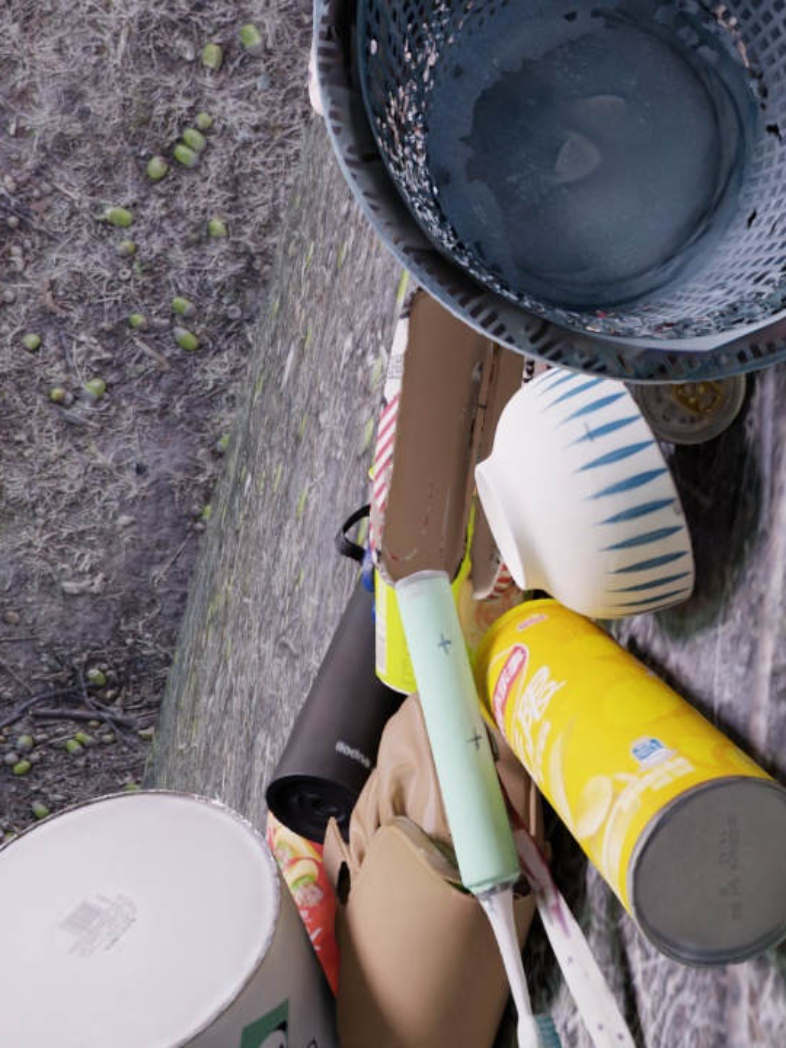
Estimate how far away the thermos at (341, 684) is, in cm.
85.0
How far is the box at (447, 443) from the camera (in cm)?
66.4
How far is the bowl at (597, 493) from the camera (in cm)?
58.1
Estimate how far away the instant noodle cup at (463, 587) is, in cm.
76.9
